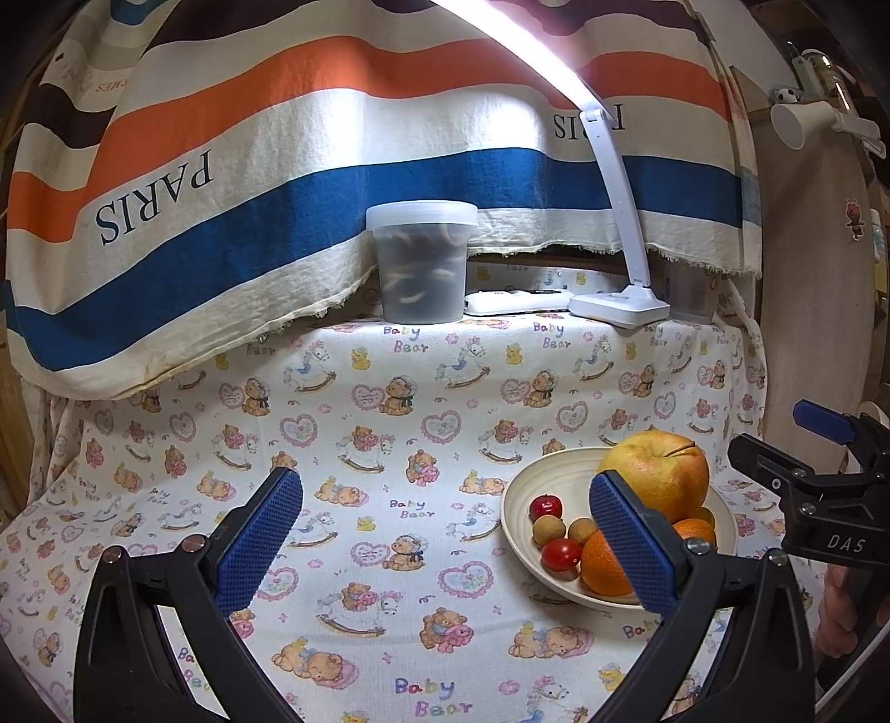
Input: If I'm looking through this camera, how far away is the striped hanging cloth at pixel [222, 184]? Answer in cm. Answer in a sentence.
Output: The striped hanging cloth at pixel [222, 184] sits 20.0 cm from the camera.
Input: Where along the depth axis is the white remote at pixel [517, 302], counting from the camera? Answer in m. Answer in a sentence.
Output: Seen from the camera, the white remote at pixel [517, 302] lies at a depth of 0.342 m.
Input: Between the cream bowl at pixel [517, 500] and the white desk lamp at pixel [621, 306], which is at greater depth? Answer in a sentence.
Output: In this photo, of the cream bowl at pixel [517, 500] and the white desk lamp at pixel [621, 306], the more distant one is the white desk lamp.
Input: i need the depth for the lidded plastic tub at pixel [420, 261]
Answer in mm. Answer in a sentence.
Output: Along the camera's viewing axis, the lidded plastic tub at pixel [420, 261] is 280 mm out.
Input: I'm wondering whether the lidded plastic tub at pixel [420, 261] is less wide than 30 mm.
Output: Nope
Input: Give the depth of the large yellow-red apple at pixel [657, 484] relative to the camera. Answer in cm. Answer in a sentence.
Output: The large yellow-red apple at pixel [657, 484] sits 17.6 cm from the camera.
